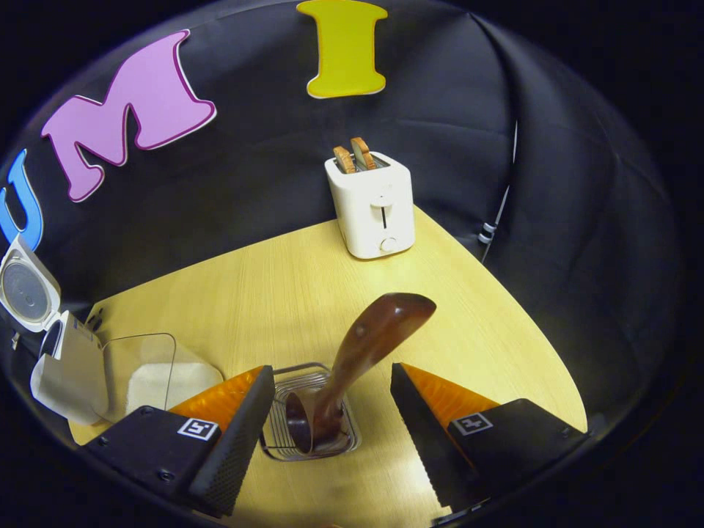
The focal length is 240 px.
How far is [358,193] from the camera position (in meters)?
0.339

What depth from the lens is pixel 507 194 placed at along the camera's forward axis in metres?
0.476

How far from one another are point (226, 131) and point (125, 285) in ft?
1.856

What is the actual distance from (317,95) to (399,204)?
27.7 centimetres

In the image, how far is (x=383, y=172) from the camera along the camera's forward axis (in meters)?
0.340

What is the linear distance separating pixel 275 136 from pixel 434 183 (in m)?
0.378

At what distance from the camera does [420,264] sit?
1.311ft

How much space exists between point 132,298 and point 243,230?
420 millimetres

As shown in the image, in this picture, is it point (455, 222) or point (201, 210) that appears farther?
point (455, 222)

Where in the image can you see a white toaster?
[372,202]

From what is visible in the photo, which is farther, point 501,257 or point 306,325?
point 501,257

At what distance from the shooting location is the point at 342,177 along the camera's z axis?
13.92 inches

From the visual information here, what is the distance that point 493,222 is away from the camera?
0.568 metres

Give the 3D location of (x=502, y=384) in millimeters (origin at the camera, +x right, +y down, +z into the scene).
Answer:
(183, 154, 199)

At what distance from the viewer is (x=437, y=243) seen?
437 millimetres

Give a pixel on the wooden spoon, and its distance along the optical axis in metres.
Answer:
(366, 345), 0.109 metres

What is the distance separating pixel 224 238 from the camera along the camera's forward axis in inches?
19.41

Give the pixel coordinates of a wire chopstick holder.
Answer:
[276,427]

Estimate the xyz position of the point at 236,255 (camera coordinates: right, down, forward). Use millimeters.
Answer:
(-276, -25, 518)

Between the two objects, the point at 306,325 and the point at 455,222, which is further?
the point at 455,222
